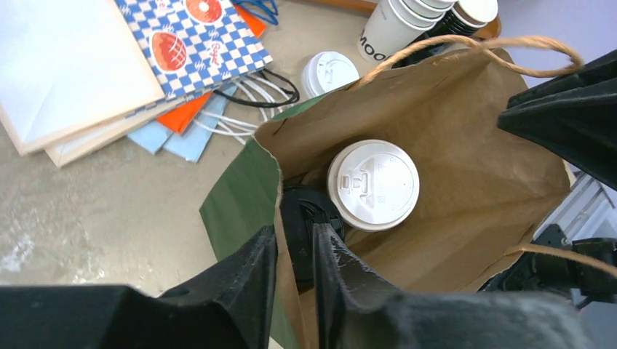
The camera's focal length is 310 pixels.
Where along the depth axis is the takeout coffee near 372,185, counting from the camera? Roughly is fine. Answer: roughly 29 cm
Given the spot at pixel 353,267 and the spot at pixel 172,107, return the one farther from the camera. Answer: the spot at pixel 172,107
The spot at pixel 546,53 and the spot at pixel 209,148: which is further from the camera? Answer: the spot at pixel 546,53
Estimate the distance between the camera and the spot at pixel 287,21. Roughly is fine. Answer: roughly 48 cm
